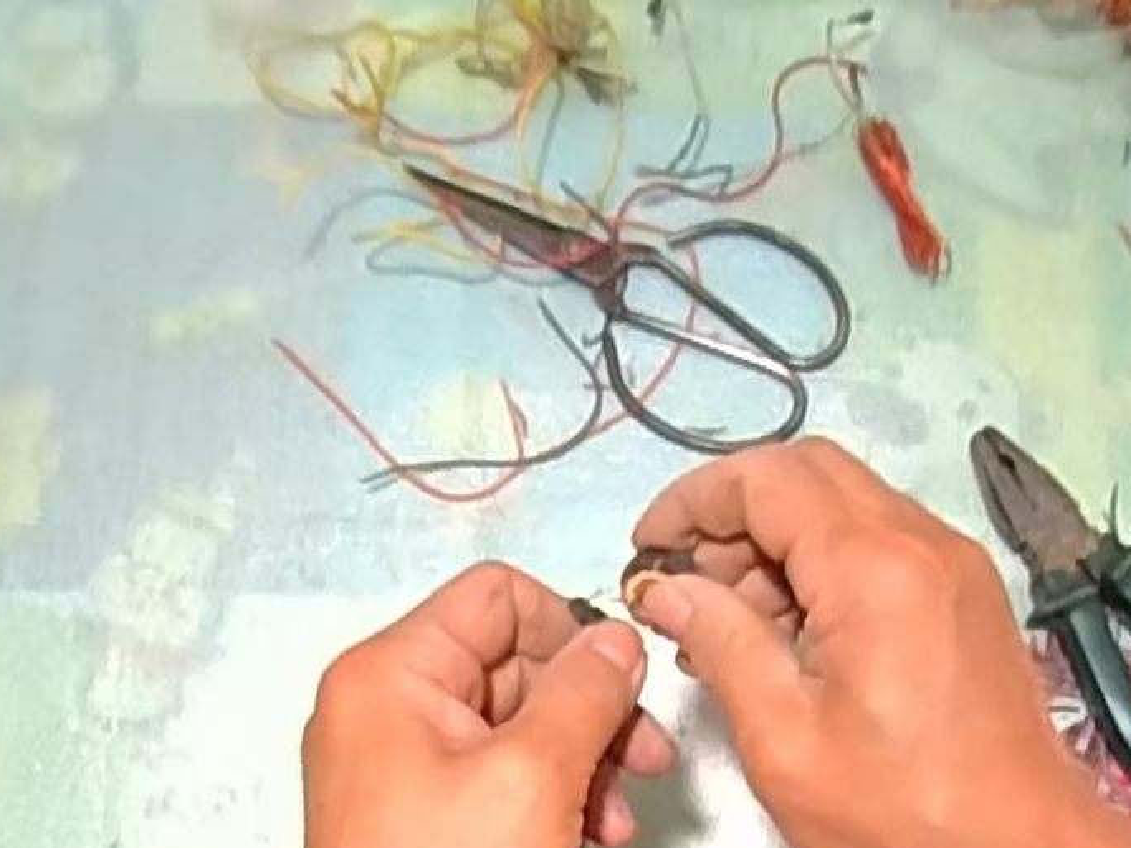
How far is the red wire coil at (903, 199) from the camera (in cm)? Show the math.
Endpoints: (866, 115), (937, 280)
Actual size ≈ 7.7 cm
Apparent size = √((937 − 866)² + (280 − 115)²) = 180 px
Focal length ≈ 1260 px
Distance = focal length × actual size ÷ apparent size = 1260 × 7.7 ÷ 180 = 53.9 cm
